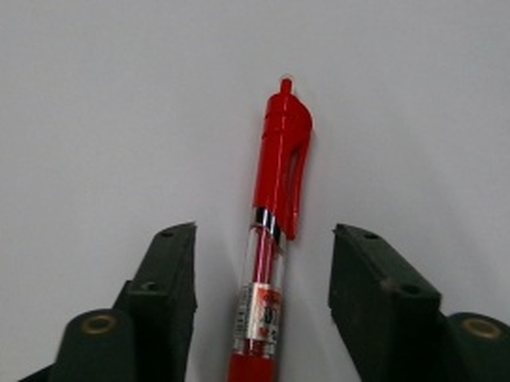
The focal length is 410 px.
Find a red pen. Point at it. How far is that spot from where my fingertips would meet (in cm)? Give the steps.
Where the fingertips would meet: at (255, 257), depth ≈ 11.2 cm
Red pen: at (288, 119), depth ≈ 13.4 cm
Ahead = object depth - fingertip depth = 13.4 - 11.2 = 2.2 cm
Right of the fingertips ≈ 1.3 cm
Down from the fingertips ≈ -4.3 cm
Distance = sqrt(ahead^2 + right^2 + down^2) = sqrt(2.2^2 + 1.3^2 + (-4.3)^2) = 5.0 cm
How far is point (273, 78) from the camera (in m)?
0.153
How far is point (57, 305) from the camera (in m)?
0.125
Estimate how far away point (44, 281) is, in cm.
12.9
